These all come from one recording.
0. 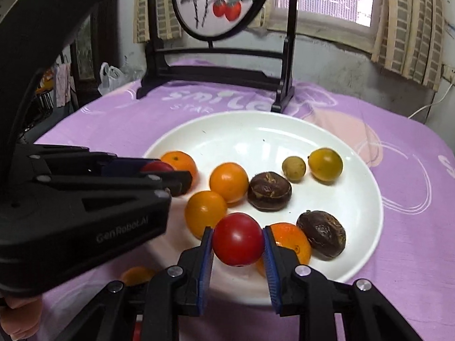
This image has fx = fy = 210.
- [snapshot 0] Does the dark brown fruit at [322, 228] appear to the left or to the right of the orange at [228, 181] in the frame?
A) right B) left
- A
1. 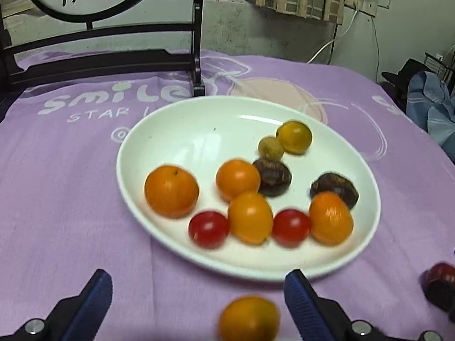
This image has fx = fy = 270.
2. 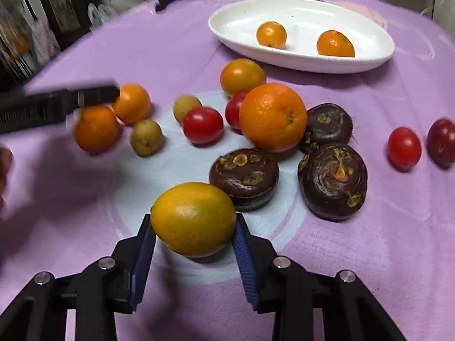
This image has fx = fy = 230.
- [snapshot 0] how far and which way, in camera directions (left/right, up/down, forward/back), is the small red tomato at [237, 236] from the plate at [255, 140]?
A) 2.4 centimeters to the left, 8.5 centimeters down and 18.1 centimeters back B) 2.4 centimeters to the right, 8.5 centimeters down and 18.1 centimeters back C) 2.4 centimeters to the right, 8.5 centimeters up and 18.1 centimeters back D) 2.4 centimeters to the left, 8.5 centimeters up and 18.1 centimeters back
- A
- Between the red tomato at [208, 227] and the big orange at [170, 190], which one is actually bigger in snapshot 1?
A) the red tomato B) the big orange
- B
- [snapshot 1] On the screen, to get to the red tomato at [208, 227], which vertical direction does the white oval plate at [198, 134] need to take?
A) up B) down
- B
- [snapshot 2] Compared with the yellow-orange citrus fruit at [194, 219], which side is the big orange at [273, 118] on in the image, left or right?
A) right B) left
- A
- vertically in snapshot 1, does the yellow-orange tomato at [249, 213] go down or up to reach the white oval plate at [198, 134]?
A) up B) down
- A
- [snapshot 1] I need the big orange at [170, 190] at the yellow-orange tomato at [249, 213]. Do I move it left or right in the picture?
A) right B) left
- A
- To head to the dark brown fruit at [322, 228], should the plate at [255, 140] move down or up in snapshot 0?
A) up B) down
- B
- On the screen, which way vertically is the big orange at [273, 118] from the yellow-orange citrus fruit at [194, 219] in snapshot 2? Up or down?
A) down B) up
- B
